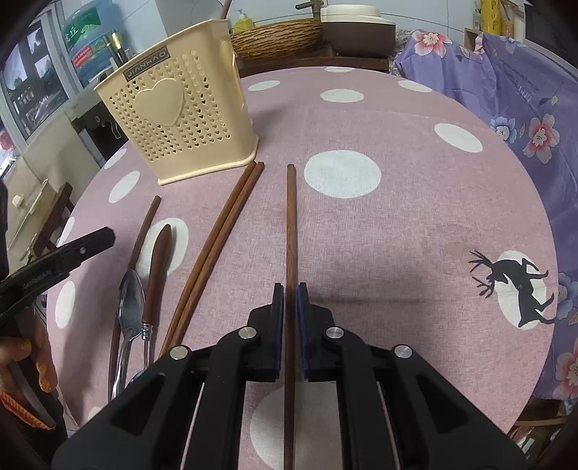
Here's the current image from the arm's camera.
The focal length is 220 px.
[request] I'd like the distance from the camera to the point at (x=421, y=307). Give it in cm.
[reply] About 11.4 cm from the camera.
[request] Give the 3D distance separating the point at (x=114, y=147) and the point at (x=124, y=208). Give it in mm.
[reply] 885 mm or so.
